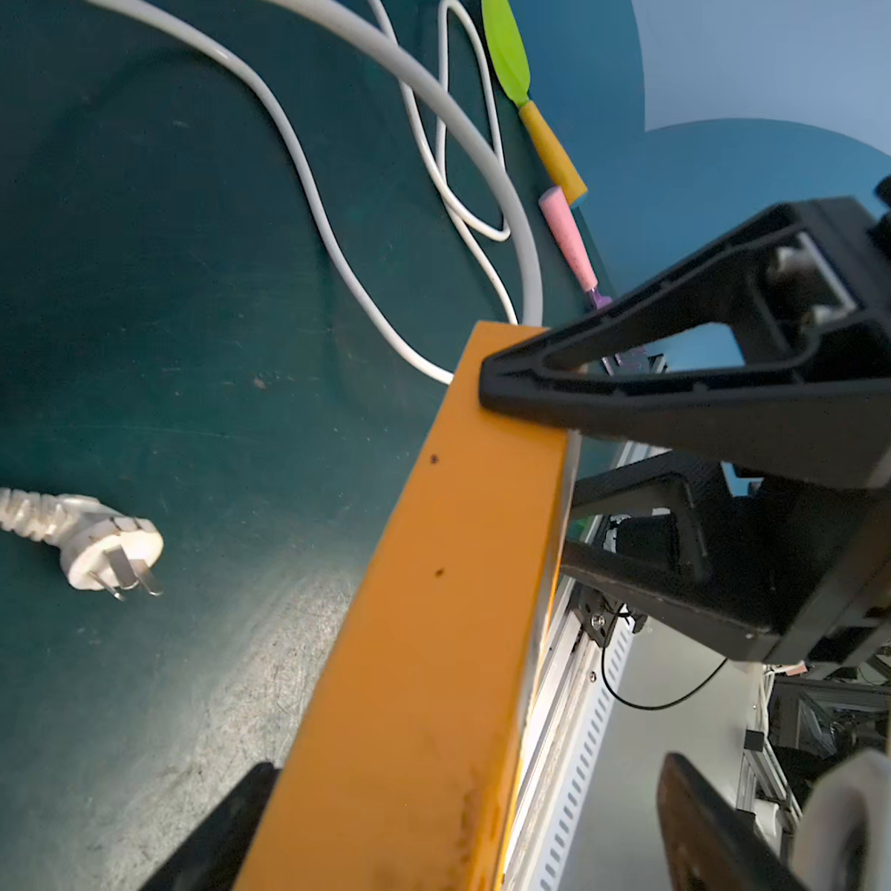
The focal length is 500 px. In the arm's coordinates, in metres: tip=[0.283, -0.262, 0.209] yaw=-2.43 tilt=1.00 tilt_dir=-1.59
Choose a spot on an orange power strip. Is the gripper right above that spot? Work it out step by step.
Orange power strip: pixel (423, 618)
Where the gripper would land: (164, 666)
Gap right in the picture ~ -0.010 m (measured parallel to the ground, though from here the point appears right of the landing spot)
Gap up in the picture ~ 0.026 m
Picture right, in the arm's axes = (cos(yaw), sin(yaw)) = (cos(-2.43), sin(-2.43)) = (-0.757, -0.653)
Picture up, in the arm's axes = (-sin(yaw), cos(yaw)) = (0.653, -0.757)
Move = gap right * picture right + gap up * picture up = -0.010 * (-0.757, -0.653) + 0.026 * (0.653, -0.757) = (0.025, -0.013) m
New position = tip + move = (0.283, -0.262) + (0.025, -0.013) = (0.308, -0.275) m
Length of the move = sqrt(0.025**2 + (-0.013)**2) = 0.028 m
Lined up (within 0.02 m)? 0.028 >= 0.02, so no
